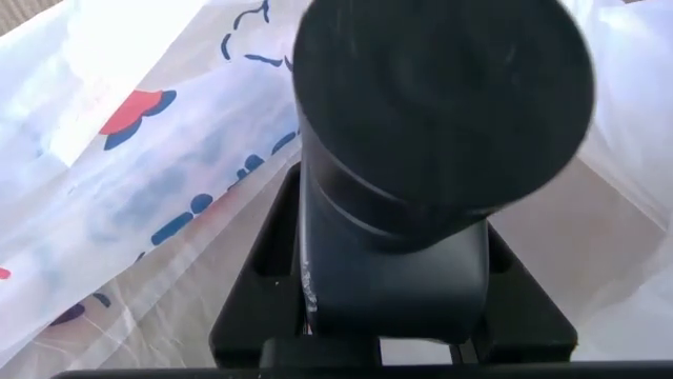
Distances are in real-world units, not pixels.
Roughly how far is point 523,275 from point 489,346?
23 millimetres

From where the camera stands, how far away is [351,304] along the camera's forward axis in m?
0.070

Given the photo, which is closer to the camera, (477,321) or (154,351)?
(477,321)

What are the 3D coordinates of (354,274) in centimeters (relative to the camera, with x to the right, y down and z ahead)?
(0.4, 1.7, 6.9)

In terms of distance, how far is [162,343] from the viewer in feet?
0.476

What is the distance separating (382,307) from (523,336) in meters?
0.031

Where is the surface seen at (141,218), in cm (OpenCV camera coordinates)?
(-7.4, 1.2, 12.9)

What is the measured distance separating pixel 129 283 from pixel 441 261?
5.57 inches

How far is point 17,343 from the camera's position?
0.372 feet

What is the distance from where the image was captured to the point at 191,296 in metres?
0.151

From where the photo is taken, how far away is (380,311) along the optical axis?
70 millimetres

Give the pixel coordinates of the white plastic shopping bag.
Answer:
(147,158)

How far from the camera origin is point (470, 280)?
0.070 metres

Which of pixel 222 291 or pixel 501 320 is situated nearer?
pixel 501 320

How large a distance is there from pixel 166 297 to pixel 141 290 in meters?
0.012

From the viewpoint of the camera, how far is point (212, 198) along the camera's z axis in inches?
5.55

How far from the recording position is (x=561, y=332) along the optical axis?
0.072 m

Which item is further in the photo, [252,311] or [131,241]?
[131,241]
